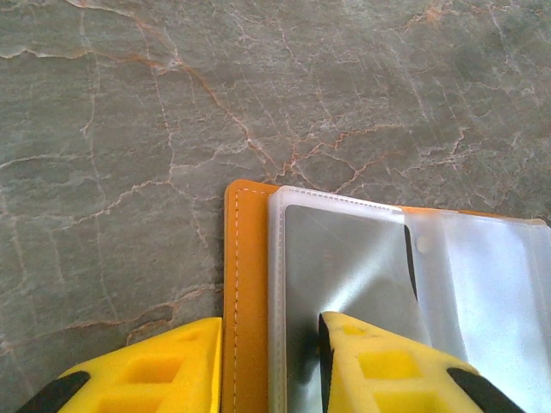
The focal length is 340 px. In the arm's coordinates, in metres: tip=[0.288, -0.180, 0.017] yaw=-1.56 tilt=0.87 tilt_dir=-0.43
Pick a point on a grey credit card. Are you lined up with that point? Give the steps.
Grey credit card: at (344, 268)
Spot straight below the gripper: (275, 332)
Gap right in the image ≈ 0.023 m
Gap up in the image ≈ 0.019 m
Image right, in the arm's axes = (cos(yaw), sin(yaw)) = (cos(-1.56), sin(-1.56)) = (0.011, -1.000)
Image up, in the arm's axes = (-sin(yaw), cos(yaw)) = (1.000, 0.011)
Move = gap right · image right + gap up · image up = 0.023 · (0.011, -1.000) + 0.019 · (1.000, 0.011) = (0.019, -0.023) m
New position = tip + move = (0.288, -0.180) + (0.019, -0.023) = (0.307, -0.203) m
Distance to move = √(0.019² + (-0.023)²) = 0.030 m
Lined up (within 0.02 m)? 0.030 ≥ 0.02, so no
